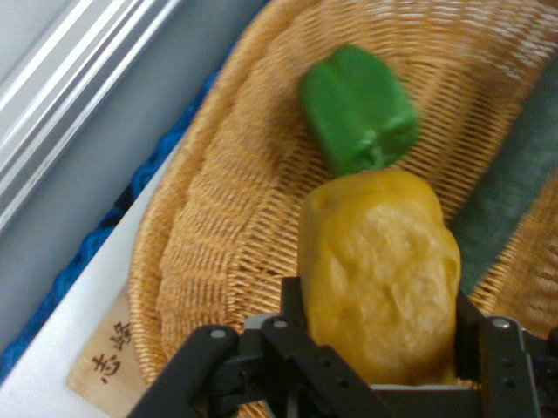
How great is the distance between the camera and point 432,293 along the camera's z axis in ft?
0.480

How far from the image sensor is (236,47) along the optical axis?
1.106ft

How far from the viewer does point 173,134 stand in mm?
660

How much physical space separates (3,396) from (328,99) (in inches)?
11.66

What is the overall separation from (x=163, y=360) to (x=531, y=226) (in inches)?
9.97

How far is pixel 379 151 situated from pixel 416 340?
0.689ft

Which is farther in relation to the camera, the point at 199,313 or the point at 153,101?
the point at 153,101

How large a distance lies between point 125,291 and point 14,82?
198 mm

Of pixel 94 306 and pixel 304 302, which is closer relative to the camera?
pixel 304 302

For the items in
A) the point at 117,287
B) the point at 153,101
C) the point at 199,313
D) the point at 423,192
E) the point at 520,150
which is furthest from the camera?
the point at 153,101

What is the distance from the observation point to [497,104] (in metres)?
0.385

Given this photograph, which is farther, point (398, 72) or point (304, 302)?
point (398, 72)

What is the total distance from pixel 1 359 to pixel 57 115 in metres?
0.311

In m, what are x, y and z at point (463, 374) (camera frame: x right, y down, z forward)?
(0.050, 0.046, 0.146)

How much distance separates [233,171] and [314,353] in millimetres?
260

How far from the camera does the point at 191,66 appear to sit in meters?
0.661

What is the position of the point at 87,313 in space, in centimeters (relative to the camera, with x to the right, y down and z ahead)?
(-13.4, 7.4, 37.3)

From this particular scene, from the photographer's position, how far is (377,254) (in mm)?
149

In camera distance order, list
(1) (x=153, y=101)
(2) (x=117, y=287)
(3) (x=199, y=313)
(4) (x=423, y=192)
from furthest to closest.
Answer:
1. (1) (x=153, y=101)
2. (2) (x=117, y=287)
3. (3) (x=199, y=313)
4. (4) (x=423, y=192)

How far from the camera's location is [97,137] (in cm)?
56.6

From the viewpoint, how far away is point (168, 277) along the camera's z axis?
32.8cm

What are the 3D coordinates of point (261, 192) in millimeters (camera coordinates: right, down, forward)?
(-13, -11, 373)

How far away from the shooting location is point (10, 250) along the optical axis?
532 mm
